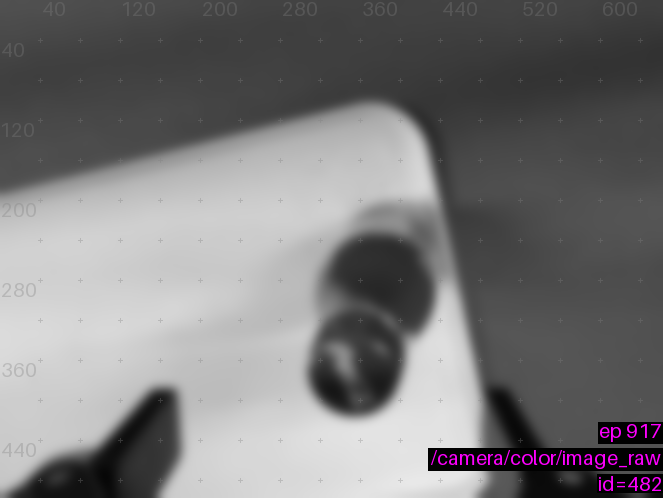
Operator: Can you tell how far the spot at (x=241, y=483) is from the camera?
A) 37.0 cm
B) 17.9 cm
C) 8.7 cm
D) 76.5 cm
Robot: A
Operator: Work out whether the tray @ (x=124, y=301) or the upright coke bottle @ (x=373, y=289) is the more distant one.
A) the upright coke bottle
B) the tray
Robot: B
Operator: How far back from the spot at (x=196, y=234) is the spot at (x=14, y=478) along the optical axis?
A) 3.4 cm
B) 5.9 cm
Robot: B
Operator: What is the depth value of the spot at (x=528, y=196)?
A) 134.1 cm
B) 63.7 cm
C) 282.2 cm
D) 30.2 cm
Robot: D
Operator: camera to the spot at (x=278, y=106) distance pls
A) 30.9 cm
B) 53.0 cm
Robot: A
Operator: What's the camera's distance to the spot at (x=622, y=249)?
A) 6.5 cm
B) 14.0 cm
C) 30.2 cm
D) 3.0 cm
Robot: C
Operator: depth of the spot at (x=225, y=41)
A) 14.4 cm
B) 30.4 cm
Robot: B
